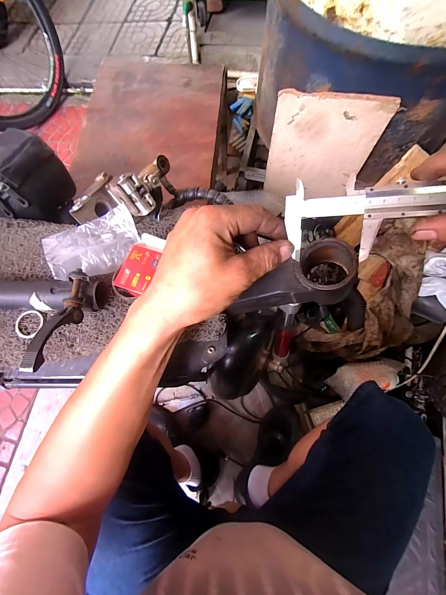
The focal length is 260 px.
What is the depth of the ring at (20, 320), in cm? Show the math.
Opposite edges: (29, 310), (29, 339)
Physical span ~ 3.8 cm
Span in the image = 339 - 310 = 29 px
Distance = focal length * physical span / span in the image = 260 * 3.8 / 29 = 34.1 cm
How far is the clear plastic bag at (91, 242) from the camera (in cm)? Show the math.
Opposite edges: (49, 269), (137, 230)
Physical span ~ 12.2 cm
Span in the image = sqrt((137 - 49)**2 + (269 - 230)**2) = 96 px
Distance = focal length * physical span / span in the image = 260 * 12.2 / 96 = 33.0 cm
